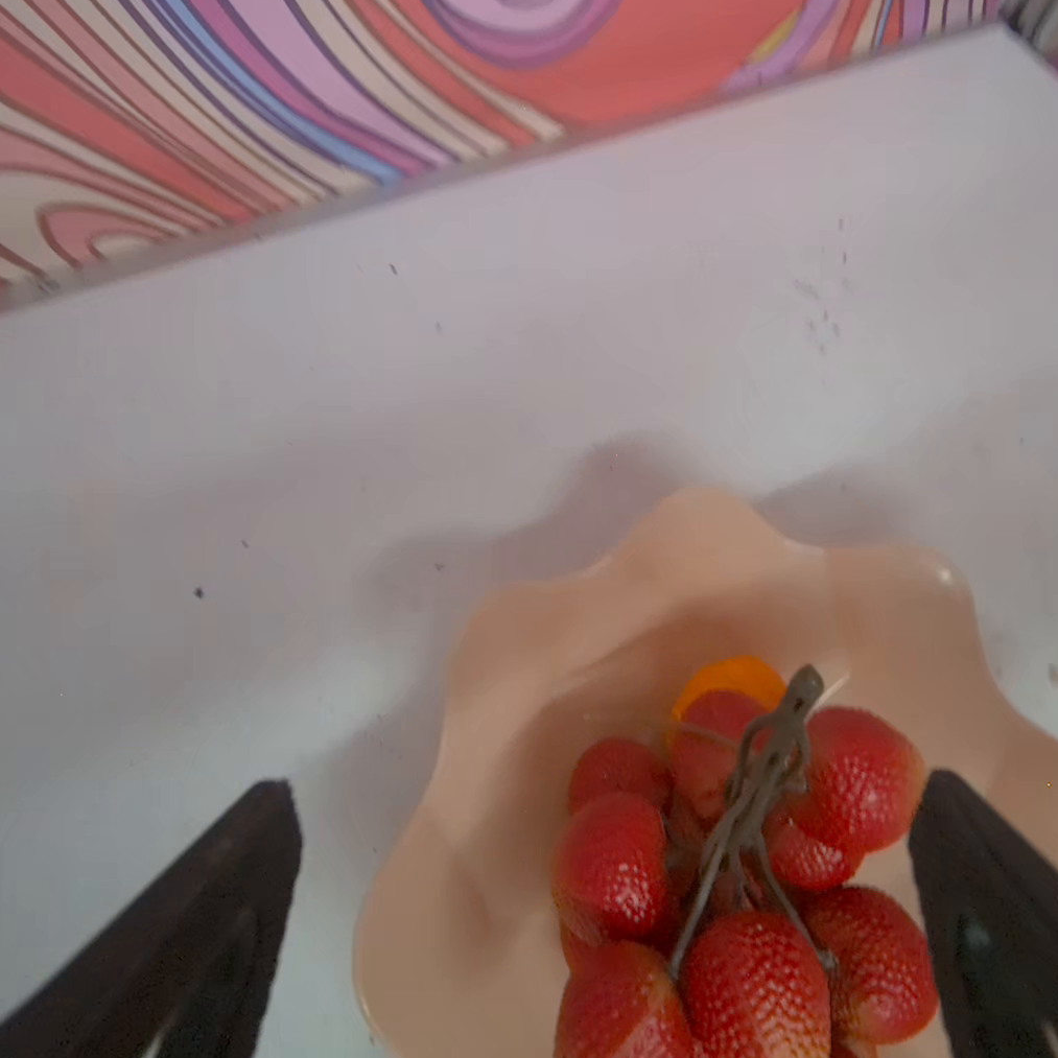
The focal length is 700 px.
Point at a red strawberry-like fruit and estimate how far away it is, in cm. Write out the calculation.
Position in the image: (755, 988)
Endpoints: (682, 988), (827, 988)
Apparent size = 827 − 682 = 145 px
Physical size ≈ 3.6 cm
Depth = focal length × physical size ÷ apparent size = 700 × 3.6 ÷ 145 = 17.4 cm
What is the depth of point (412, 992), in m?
0.21
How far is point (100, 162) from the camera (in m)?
0.38
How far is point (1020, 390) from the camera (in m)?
0.40
